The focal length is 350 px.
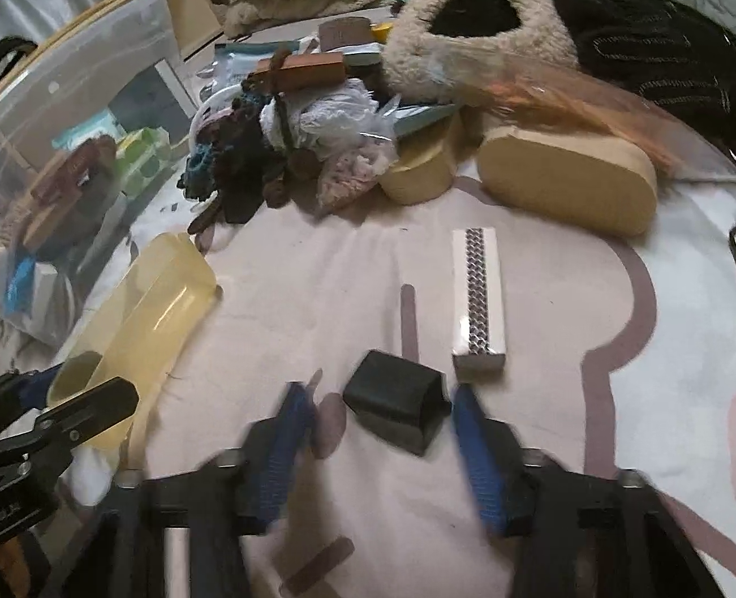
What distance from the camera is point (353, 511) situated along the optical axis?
10.3 centimetres

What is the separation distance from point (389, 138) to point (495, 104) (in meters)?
0.056

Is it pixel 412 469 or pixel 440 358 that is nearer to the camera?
pixel 412 469

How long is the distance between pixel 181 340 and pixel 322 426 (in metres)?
0.098

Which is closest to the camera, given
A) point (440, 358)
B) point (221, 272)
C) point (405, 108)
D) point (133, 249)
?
point (440, 358)

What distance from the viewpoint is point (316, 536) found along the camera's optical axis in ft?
0.328

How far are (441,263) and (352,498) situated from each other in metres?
0.104

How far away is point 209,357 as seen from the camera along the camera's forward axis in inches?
6.34

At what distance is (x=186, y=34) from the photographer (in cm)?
76.0

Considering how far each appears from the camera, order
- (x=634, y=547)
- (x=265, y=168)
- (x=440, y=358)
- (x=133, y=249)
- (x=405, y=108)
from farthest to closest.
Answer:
(x=133, y=249)
(x=265, y=168)
(x=405, y=108)
(x=440, y=358)
(x=634, y=547)

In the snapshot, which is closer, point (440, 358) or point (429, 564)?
point (429, 564)

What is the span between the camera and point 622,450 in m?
0.087

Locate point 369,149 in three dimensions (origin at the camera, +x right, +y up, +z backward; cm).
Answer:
(0.0, 7.6, -16.5)

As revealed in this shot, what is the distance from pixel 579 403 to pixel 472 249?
0.070 m

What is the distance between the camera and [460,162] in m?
0.183

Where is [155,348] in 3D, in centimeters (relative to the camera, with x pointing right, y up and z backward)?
(-11.0, -2.5, -15.6)

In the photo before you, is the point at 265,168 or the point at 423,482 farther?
the point at 265,168

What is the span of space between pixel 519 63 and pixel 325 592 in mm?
239

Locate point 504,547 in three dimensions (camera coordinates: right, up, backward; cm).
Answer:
(4.2, -7.8, -8.3)

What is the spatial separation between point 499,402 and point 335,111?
14.8 centimetres

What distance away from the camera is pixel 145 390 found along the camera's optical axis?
6.05 inches

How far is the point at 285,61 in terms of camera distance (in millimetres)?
142

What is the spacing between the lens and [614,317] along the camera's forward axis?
0.115 m
